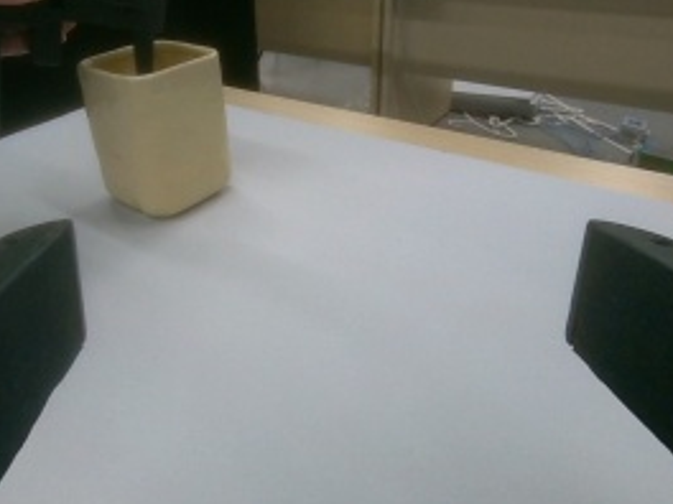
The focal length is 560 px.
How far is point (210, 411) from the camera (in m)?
0.259
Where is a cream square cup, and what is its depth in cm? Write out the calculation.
Position in the image: (159, 123)
Opposite edges: (94, 142), (226, 116)
Span in pixels = sqrt((226 - 94)^2 + (142 - 116)^2) = 135 px
Real span: about 9.8 cm
Distance from the camera = focal length * real span / span in pixels = 560 * 9.8 / 135 = 40.7 cm
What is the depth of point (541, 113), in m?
2.283
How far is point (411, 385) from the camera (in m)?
0.265
